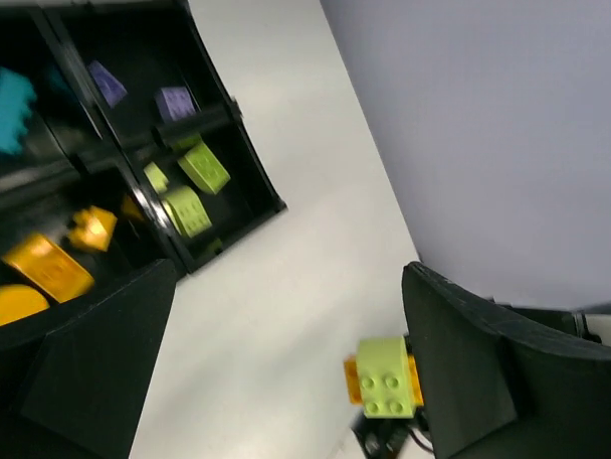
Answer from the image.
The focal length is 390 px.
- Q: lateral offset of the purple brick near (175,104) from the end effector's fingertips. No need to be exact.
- left 0.13 m
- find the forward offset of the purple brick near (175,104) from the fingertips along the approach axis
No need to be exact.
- 0.28 m
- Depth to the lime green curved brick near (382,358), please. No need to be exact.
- 0.26 m
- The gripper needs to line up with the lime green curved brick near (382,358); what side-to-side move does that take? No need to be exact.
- right 0.06 m
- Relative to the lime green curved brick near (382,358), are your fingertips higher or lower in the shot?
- higher
